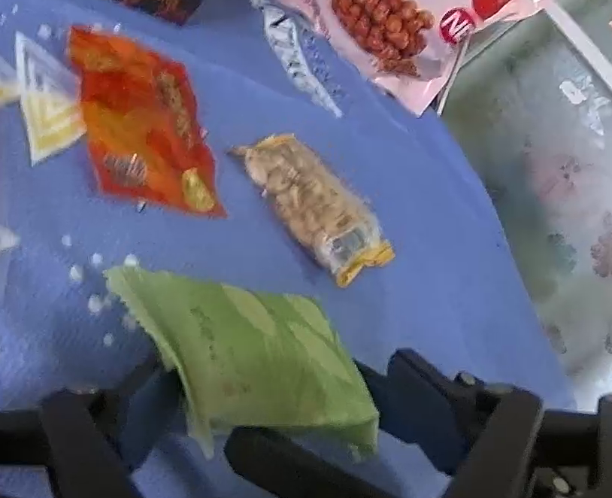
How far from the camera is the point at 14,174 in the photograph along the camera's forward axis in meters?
0.16

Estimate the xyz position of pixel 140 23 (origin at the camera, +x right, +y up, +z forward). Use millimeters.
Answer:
(-94, 129, 293)

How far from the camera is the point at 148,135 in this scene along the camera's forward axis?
0.22m

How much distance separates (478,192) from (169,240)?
49.2 cm

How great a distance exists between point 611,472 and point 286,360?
0.10m

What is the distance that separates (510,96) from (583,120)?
113 millimetres

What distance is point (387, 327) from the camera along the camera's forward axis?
29.7 centimetres

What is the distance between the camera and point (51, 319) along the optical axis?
5.78 inches

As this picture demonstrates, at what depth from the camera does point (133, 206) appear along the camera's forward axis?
202 mm

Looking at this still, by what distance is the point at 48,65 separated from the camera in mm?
208

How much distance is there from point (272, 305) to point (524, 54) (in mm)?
696

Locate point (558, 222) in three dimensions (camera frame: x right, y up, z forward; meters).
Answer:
(0.330, 0.033, 0.680)

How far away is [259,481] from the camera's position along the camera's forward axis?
0.15 m

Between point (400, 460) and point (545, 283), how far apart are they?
1.724 ft

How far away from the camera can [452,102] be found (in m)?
0.79

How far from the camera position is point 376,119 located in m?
0.49

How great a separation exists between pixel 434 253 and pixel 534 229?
35.6cm

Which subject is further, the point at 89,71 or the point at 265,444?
the point at 89,71

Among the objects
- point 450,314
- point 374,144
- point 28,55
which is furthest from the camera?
point 374,144

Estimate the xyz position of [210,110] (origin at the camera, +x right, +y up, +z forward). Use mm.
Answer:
(-49, 71, 281)

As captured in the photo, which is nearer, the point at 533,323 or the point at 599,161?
the point at 533,323

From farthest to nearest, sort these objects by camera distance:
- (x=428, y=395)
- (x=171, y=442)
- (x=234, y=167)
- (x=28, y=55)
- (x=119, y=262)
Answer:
(x=234, y=167)
(x=28, y=55)
(x=119, y=262)
(x=171, y=442)
(x=428, y=395)

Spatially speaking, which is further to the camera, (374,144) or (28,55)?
(374,144)
